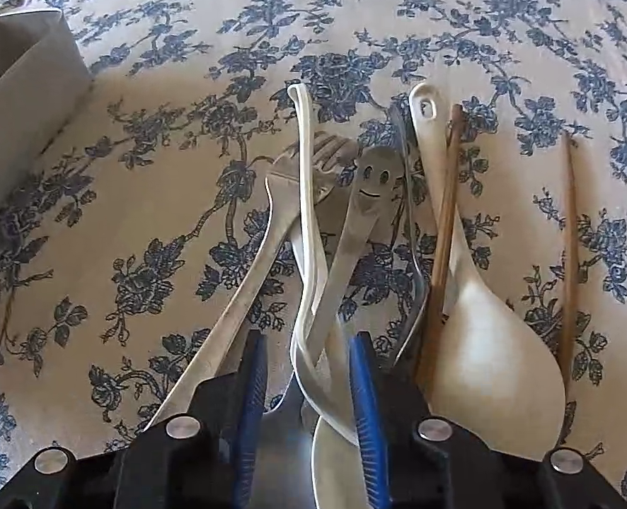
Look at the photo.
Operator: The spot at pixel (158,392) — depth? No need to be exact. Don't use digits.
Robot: Fourteen centimetres
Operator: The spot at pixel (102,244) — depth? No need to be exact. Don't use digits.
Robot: Seventeen centimetres
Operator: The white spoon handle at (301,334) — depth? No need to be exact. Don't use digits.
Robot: Fourteen centimetres
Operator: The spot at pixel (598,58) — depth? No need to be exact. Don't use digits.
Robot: Twenty-four centimetres
